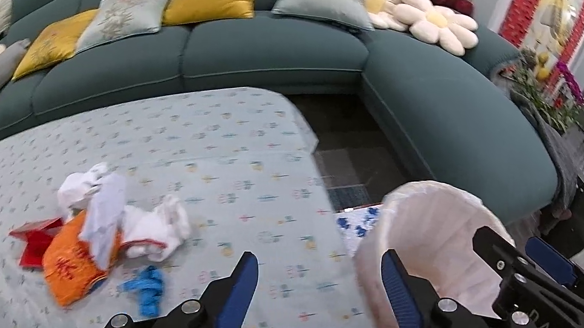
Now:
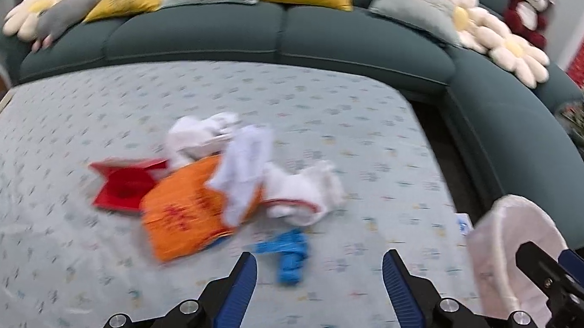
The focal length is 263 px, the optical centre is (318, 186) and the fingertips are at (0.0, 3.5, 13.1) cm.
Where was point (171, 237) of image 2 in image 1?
[63, 286]
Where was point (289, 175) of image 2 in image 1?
[145, 215]
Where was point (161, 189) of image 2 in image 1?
[53, 246]
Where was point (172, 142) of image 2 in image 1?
[63, 200]
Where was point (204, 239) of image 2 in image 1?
[85, 284]
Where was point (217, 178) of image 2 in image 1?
[84, 230]
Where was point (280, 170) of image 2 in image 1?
[139, 211]
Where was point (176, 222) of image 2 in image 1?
[64, 273]
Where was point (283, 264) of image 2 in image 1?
[142, 300]
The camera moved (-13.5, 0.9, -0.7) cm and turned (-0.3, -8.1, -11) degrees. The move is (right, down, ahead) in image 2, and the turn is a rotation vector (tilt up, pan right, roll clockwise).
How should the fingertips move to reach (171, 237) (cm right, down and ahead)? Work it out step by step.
In image 1: (63, 286)
Lens distortion: too large to triangulate
Depth: about 21.5 cm
Right of the camera: about -13.7 cm
Down from the camera: about 4.7 cm
From the fingertips = (right, down, depth) - fingertips = (-13.7, 4.7, 21.5) - (0.0, 3.5, 13.1) = (-13.7, 1.2, 8.4) cm
Would closing now pinch that exact spot? no
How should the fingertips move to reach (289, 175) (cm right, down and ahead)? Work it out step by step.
In image 1: (145, 215)
Lens distortion: too large to triangulate
Depth: about 28.8 cm
Right of the camera = (x - centre x) * depth / focal length = (289 - 318) * 28.8 / 263 = -3.2 cm
Down from the camera = (y - centre y) * depth / focal length = (175 - 186) * 28.8 / 263 = -1.2 cm
From the fingertips = (right, down, depth) - fingertips = (-3.2, -1.2, 28.8) - (0.0, 3.5, 13.1) = (-3.2, -4.7, 15.7) cm
Would closing now pinch that exact spot? no
